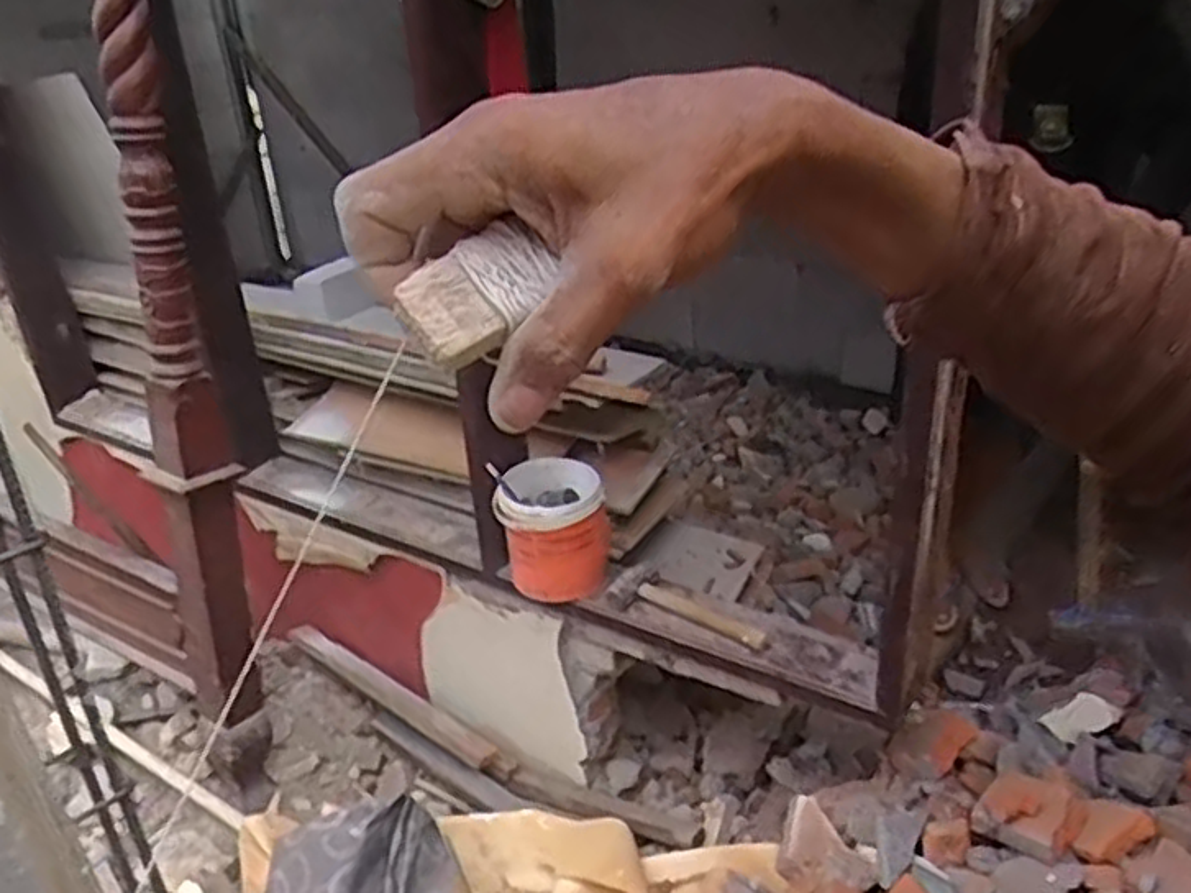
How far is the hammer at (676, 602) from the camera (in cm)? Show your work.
Edge pixels: (606, 587), (768, 639)
Physical span parallel to the image plane ≈ 29.3 cm
Span in the image = √((768 - 606)² + (639 - 587)²) = 170 px
Focal length ≈ 960 px
Depth = focal length · physical span / span in the image = 960 · 29.3 / 170 = 165.5 cm
